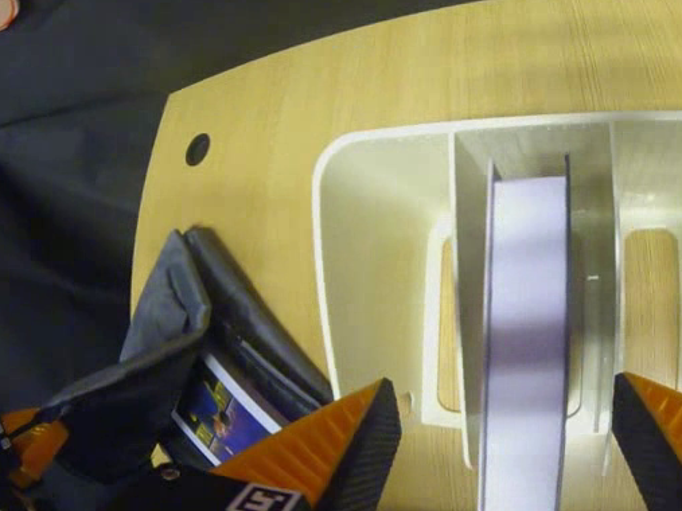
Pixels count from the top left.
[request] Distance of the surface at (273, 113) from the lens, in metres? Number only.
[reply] 0.532
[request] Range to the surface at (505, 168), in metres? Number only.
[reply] 0.215
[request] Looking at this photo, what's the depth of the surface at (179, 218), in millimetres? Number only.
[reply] 615
